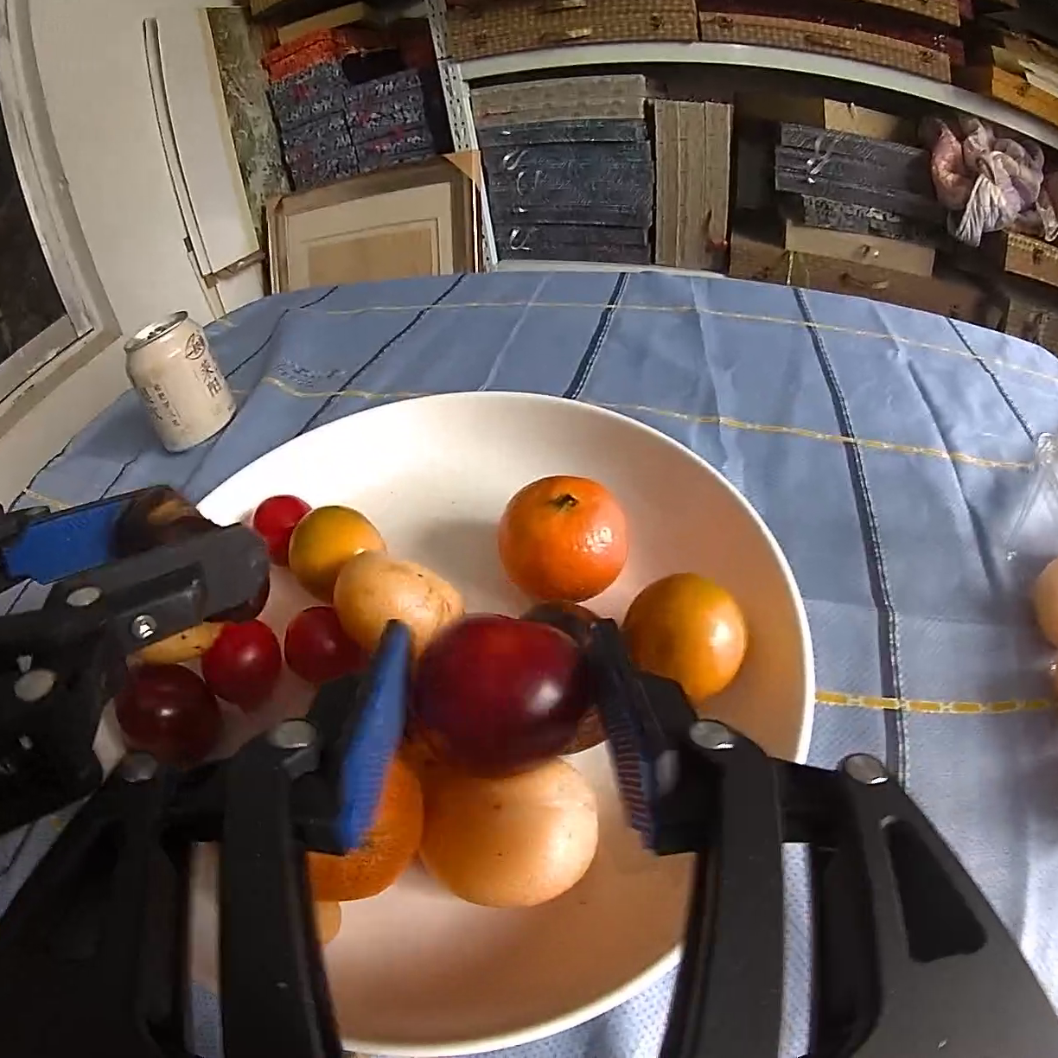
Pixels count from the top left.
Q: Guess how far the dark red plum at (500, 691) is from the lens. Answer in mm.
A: 99 millimetres.
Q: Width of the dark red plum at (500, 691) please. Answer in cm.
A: 3.6 centimetres.
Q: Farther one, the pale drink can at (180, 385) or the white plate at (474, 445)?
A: The pale drink can.
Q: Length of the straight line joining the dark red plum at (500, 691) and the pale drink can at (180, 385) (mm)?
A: 319 millimetres.
